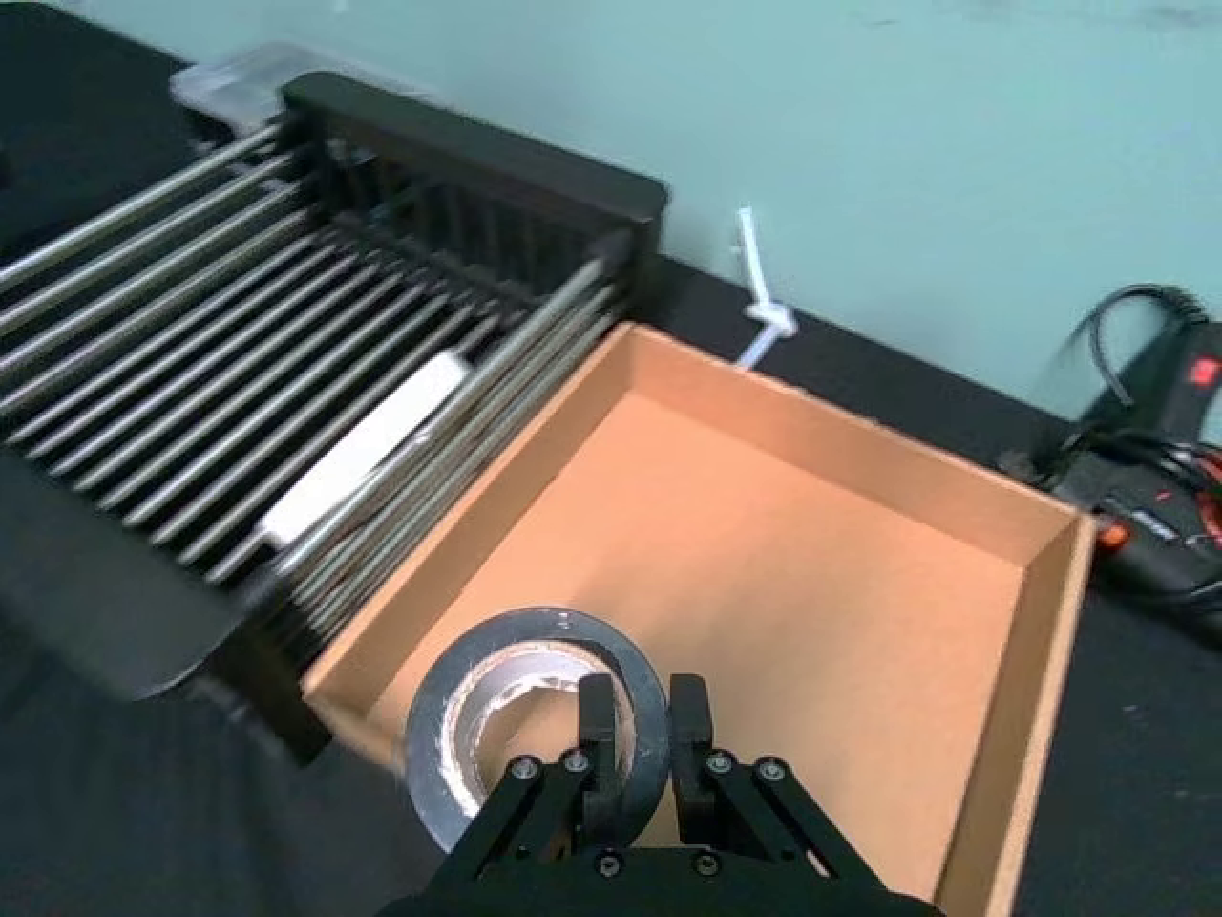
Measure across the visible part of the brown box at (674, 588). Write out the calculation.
True size ≈ 20.7 cm
Opposite edges: (438, 526), (1058, 691)
Size in the image = sqrt((1058 - 438)^2 + (691 - 526)^2) = 642 px
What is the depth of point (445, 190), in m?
0.360
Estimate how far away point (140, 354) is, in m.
0.358
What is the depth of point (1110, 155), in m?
0.288
